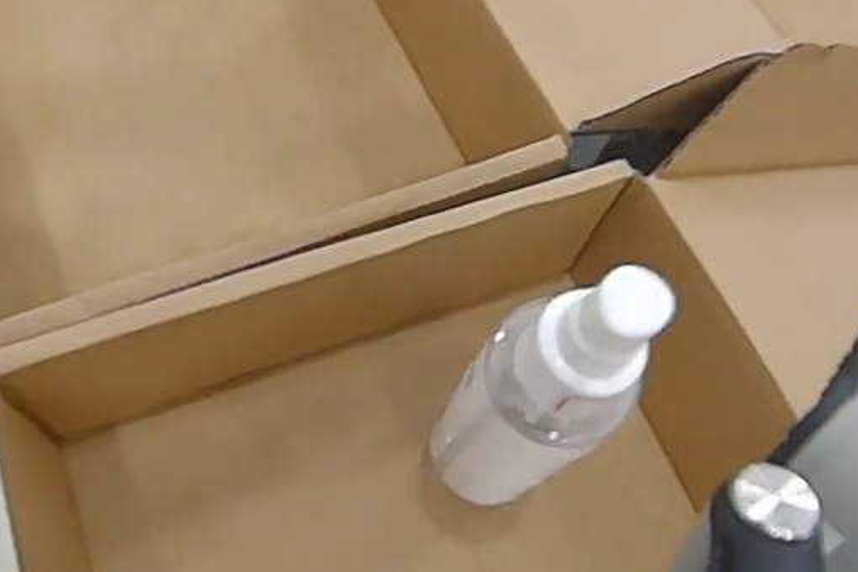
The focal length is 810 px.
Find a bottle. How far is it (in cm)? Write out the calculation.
Position in the image: (552, 386)
Opposite edges: (499, 326), (607, 434)
Size in pixels = √((607 − 499)² + (434 − 326)²) = 153 px
Actual size ≈ 3.7 cm
Depth = focal length × actual size ÷ size in pixels = 810 × 3.7 ÷ 153 = 19.6 cm
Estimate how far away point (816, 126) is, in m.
0.294
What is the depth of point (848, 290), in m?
0.283
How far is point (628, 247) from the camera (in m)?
0.287
